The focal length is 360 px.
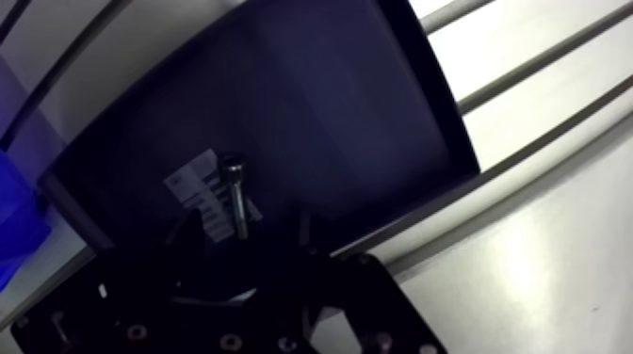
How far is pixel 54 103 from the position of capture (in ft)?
0.56

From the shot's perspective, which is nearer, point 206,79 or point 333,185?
point 206,79

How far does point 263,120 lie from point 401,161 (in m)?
0.08

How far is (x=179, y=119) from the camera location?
175 millimetres

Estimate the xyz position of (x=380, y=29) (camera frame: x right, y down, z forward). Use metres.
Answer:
(0.032, -0.074, 0.158)

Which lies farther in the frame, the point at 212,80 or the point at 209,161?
the point at 209,161

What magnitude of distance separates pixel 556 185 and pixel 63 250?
0.35m

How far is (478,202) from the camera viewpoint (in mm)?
216

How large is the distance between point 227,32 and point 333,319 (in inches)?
7.75

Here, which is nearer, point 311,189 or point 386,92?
point 386,92

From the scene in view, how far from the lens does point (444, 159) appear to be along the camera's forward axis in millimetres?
189

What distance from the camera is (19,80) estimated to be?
6.31 inches

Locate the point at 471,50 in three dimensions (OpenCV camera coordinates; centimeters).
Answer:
(8.4, -7.2, 16.9)

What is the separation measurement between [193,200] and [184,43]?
8.6 centimetres

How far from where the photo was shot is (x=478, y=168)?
16.7 cm

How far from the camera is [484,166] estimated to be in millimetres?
201

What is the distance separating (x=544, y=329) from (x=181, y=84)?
0.36 meters

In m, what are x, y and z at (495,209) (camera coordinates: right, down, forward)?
(0.121, 0.015, 0.217)

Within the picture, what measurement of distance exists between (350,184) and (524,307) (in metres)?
0.20

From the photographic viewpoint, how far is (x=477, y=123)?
189 mm

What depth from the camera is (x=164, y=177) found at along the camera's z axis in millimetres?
189
